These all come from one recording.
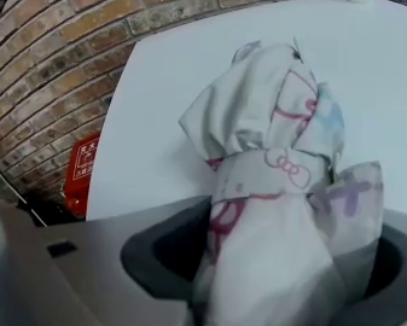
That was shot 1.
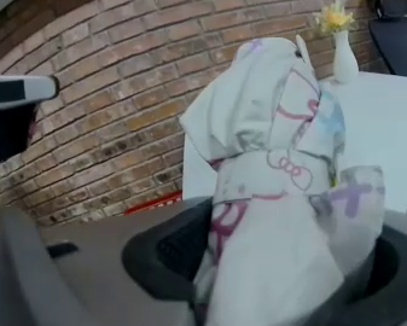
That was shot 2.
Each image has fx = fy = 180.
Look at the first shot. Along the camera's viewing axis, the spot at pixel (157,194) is 15.6 cm out.
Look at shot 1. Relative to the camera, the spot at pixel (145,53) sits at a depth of 35.7 cm.
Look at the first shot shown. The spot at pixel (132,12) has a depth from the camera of 38.0 cm.
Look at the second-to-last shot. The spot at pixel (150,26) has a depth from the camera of 41.3 cm.
